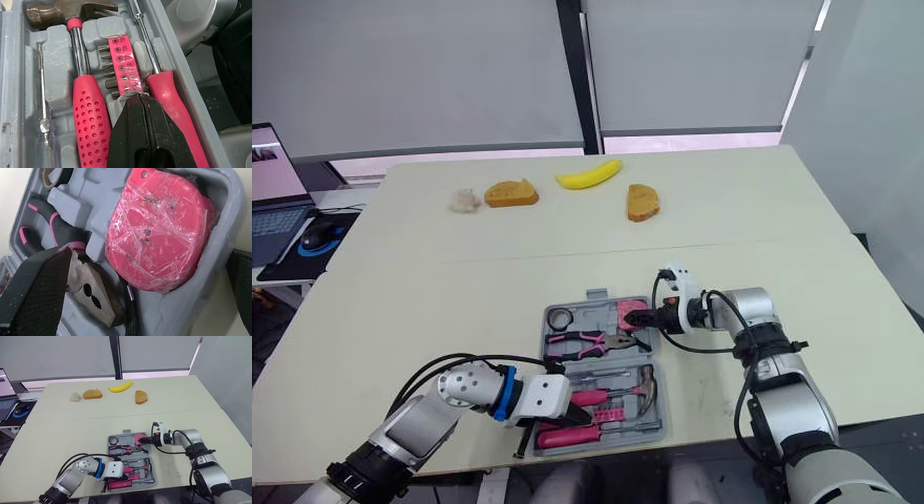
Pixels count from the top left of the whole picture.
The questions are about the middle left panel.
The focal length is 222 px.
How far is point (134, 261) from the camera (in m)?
0.10
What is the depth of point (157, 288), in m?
0.09
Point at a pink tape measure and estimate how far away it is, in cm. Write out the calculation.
Location: (159, 233)
Edges: (135, 287), (180, 176)
Span in the image = √((180 - 135)² + (287 - 176)²) = 120 px
Physical span ≈ 5.1 cm
Depth = focal length × physical span / span in the image = 222 × 5.1 / 120 = 9.4 cm
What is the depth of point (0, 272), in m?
0.21
